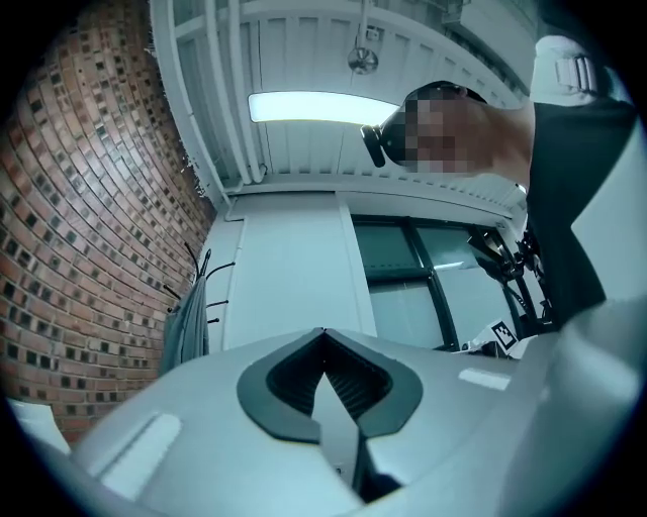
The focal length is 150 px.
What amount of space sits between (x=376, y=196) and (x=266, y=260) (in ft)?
4.760

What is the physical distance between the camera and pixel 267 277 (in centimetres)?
110.7

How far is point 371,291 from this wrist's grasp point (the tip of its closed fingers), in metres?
1.448

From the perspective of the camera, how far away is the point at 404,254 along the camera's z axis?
1820mm

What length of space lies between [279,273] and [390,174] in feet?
5.782

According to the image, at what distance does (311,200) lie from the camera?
5.274ft

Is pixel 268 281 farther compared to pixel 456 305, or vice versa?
pixel 456 305

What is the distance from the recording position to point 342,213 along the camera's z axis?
1.489m

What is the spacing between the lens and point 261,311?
0.969 meters

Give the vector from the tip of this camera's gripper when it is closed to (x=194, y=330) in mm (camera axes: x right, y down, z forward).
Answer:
(-460, 218, 303)

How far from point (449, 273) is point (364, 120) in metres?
1.972

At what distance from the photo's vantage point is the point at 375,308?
135.5 centimetres

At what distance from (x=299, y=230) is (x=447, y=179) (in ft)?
7.366

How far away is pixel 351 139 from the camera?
53.02 inches

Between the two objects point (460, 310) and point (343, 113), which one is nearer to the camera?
point (343, 113)

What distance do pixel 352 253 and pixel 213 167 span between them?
1421 mm

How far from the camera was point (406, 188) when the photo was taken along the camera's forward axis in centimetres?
172.9

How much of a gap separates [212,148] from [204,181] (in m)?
0.437

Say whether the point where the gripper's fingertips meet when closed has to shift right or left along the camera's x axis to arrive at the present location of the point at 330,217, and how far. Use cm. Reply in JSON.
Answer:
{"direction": "right", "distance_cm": 7.0}

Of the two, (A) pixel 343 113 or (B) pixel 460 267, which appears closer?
(A) pixel 343 113

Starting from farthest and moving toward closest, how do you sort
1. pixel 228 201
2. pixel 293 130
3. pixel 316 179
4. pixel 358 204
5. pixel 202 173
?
pixel 358 204 > pixel 316 179 > pixel 228 201 > pixel 293 130 > pixel 202 173

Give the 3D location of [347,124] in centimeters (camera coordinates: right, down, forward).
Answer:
(24.4, -126.7, 120.8)

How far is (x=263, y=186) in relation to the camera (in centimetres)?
151.7

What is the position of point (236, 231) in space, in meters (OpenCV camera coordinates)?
(-0.815, -0.216, 1.325)

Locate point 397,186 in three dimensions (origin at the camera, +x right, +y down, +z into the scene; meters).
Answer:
(0.955, -0.865, 1.719)

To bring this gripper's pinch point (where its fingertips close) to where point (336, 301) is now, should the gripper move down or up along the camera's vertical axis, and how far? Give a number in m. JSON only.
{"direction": "down", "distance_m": 0.280}

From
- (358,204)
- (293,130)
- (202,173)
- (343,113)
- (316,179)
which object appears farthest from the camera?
(358,204)
